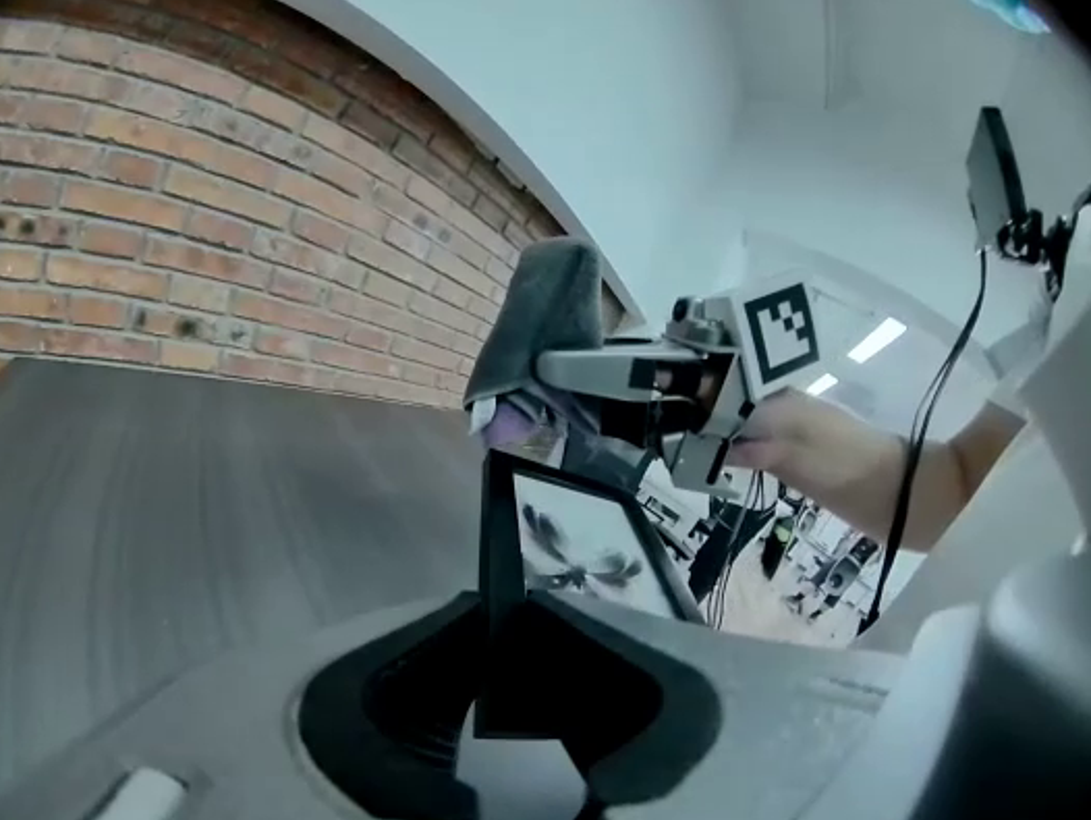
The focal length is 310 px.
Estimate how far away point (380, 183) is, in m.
0.51
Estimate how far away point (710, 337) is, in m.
0.17
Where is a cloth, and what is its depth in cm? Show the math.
Pixel: (552, 297)
Endpoints: (489, 339), (601, 344)
Span in the image = √((601 - 489)² + (344 - 339)²) = 112 px
Physical span ≈ 7.7 cm
Distance from the camera = focal length × physical span / span in the image = 310 × 7.7 / 112 = 21.3 cm
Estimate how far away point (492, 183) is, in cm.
67.5
